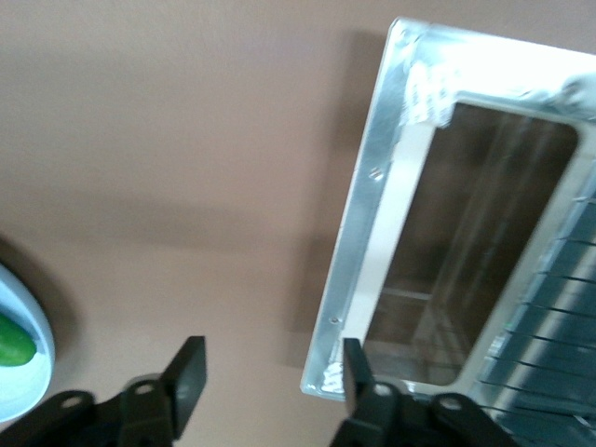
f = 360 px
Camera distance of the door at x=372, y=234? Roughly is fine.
24 centimetres
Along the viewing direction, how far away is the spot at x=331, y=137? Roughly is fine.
26 centimetres
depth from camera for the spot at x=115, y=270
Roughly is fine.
31 centimetres
